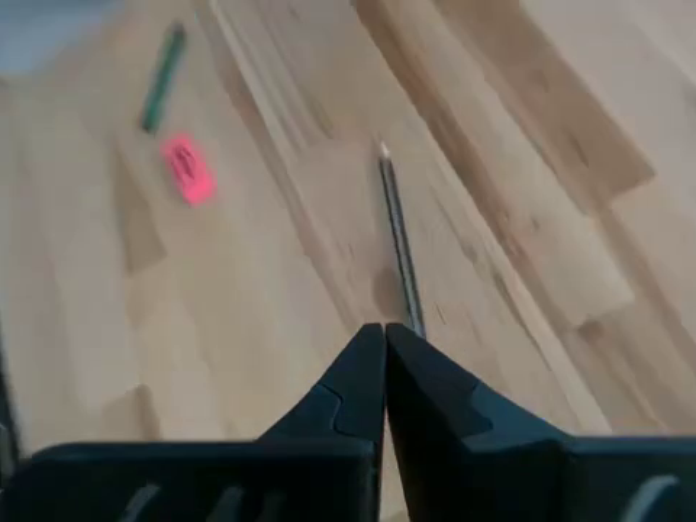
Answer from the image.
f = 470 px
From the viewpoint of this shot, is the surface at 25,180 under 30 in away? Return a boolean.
true
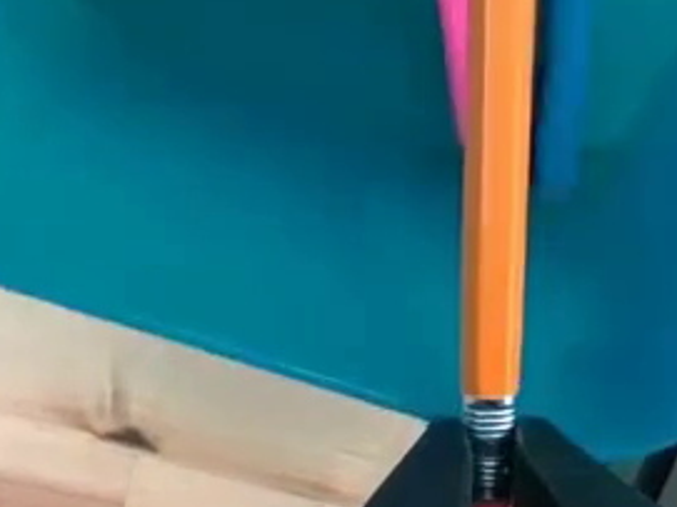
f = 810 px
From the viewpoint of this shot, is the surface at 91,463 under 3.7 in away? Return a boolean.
false
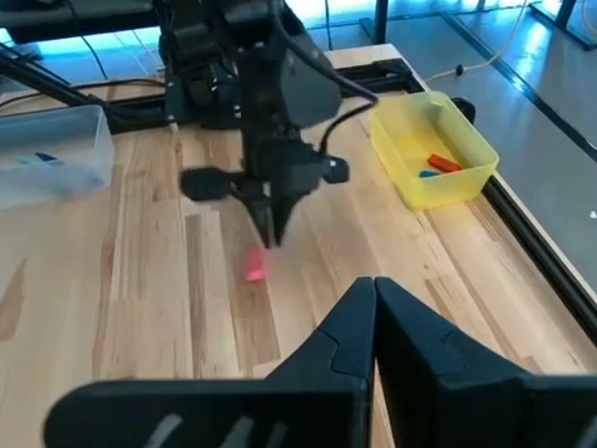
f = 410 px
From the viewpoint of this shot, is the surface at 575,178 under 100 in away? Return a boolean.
true
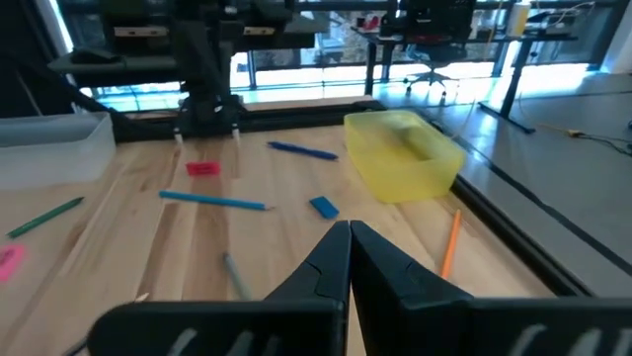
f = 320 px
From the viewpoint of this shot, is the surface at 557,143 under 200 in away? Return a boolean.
true
